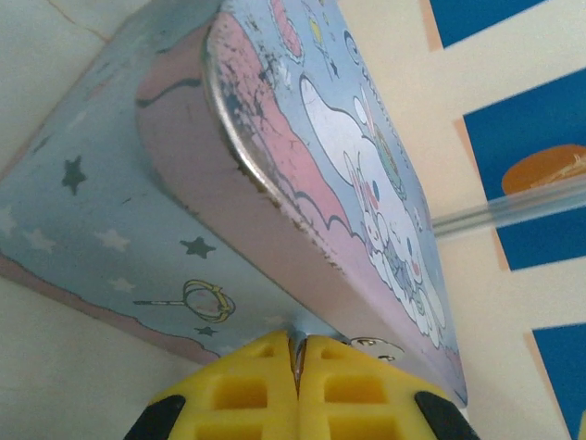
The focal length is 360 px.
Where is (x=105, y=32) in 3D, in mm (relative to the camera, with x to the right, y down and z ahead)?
(-71, -71, 136)

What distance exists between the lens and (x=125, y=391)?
104 millimetres

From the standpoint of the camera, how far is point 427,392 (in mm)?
63

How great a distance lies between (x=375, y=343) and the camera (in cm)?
9.6

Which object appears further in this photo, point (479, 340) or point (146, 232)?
point (479, 340)

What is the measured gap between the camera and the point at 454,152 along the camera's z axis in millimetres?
616

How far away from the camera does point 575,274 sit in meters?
0.627

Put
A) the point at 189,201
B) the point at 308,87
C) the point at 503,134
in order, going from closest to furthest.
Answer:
the point at 189,201 < the point at 308,87 < the point at 503,134

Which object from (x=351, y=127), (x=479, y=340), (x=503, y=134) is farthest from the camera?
(x=479, y=340)

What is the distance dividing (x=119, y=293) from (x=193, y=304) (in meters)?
0.018

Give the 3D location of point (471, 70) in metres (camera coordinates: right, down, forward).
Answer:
(0.243, -0.203, 0.489)

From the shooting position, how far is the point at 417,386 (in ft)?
0.214

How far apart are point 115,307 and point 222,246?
1.81 inches

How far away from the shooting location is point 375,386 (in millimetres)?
70

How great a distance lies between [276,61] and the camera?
0.073 metres

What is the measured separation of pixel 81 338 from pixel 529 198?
800 mm

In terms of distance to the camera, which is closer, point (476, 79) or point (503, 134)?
point (476, 79)

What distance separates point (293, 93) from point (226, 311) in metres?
0.056

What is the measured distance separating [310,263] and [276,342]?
0.027 metres

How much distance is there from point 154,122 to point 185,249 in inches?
1.13

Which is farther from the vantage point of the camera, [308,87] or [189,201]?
[308,87]

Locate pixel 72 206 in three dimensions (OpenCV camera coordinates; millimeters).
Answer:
(-41, -3, 67)

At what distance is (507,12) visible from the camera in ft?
1.395
